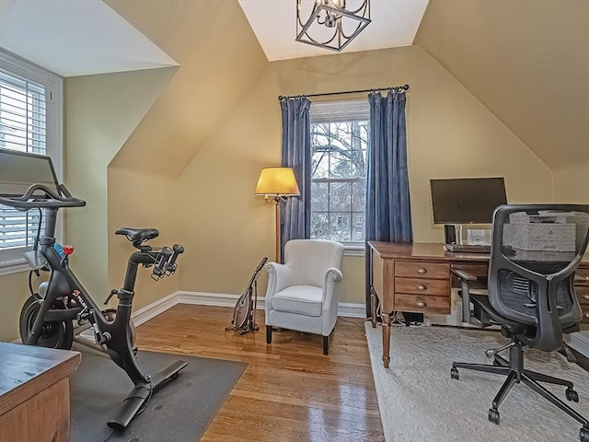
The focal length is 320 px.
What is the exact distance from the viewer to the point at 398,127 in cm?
330

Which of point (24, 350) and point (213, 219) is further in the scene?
point (213, 219)

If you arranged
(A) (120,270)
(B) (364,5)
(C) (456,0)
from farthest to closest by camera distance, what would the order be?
(A) (120,270)
(C) (456,0)
(B) (364,5)

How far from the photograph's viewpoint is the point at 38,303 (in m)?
2.14

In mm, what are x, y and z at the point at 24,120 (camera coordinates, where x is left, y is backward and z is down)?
(2154, -2586, -803)

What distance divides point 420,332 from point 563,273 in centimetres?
151

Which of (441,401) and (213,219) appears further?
(213,219)

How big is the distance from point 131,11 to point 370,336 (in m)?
3.06

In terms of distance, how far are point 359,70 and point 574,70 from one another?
1.90 m

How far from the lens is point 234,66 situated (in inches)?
128

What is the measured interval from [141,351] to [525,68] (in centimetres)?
365

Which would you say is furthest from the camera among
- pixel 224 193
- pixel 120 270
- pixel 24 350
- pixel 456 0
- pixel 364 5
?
pixel 224 193

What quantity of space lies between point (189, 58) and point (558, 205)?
2796 mm

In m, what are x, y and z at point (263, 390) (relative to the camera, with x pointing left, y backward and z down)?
(0.20, -2.11, 1.11)

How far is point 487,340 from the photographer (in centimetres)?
287

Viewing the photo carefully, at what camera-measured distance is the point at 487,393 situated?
204 centimetres

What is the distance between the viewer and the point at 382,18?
9.67ft

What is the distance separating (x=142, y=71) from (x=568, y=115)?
3343 mm

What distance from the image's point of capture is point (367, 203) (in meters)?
3.36

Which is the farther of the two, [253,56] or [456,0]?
[253,56]

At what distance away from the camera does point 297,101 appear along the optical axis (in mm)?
3529

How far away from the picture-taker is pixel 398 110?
3.30 m

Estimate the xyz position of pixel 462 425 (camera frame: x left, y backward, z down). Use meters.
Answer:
(-0.90, -1.74, 1.10)
